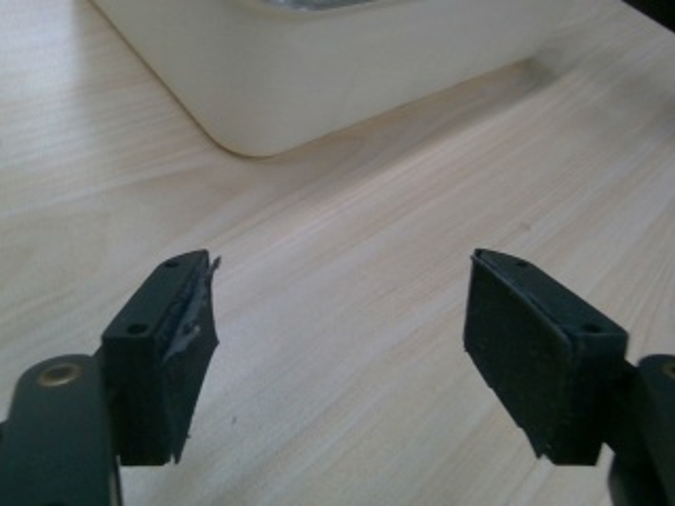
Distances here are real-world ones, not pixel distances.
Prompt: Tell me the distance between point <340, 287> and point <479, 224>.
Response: Between point <340, 287> and point <479, 224>, the distance is 0.088 meters.

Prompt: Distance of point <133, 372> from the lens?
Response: Looking through the camera, point <133, 372> is about 0.066 meters away.

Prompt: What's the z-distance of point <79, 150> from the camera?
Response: Point <79, 150> is at a depth of 0.182 meters.

